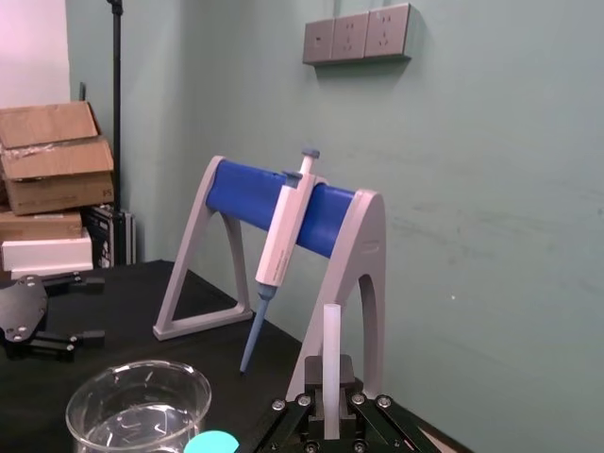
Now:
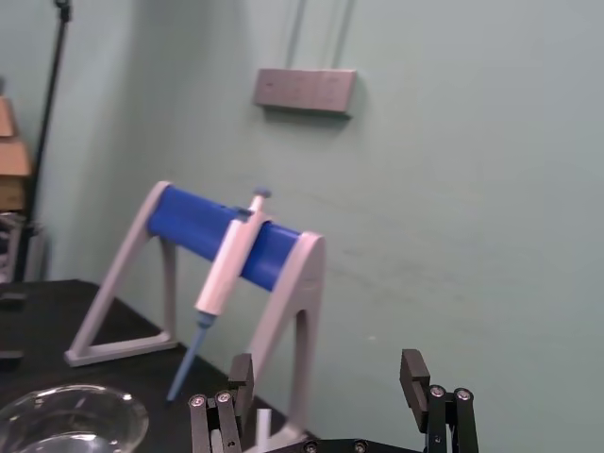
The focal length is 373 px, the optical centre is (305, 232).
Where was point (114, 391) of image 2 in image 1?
[179, 364]
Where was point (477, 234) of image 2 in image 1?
[573, 172]
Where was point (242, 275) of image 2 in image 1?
[297, 242]
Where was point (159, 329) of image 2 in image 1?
[235, 301]
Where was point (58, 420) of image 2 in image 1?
[135, 393]
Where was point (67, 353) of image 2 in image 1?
[154, 328]
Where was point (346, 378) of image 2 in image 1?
[428, 341]
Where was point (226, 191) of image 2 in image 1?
[287, 159]
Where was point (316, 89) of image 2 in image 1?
[368, 33]
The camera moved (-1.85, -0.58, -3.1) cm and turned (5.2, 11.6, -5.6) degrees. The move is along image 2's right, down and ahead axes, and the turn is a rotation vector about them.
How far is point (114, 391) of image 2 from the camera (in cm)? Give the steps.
In image 1: (179, 364)
Lens distortion: small
Corrected for the turn = (179, 364) rotated by (-5.2, -11.6, 5.6) degrees = (64, 401)
Shift in x = 64 - 114 = -50 px
Pixels from centre = 64 - 305 = -241 px
Depth = (focal length * move right - pixels from centre * move ahead) / shift = (373 * (-1.85) - (-241) * (-3.1)) / (-50) = (-690.05 - 747.1) / (-50) = -1437.15 / (-50) = 28.7 cm
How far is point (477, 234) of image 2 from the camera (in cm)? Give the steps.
In image 1: (573, 172)
Lens distortion: small
Corrected for the turn = (573, 172) rotated by (-5.2, -11.6, 5.6) degrees = (473, 231)
Shift in x = 473 - 477 = -4 px, too small to triangulate
Estimated depth: about 65.4 cm
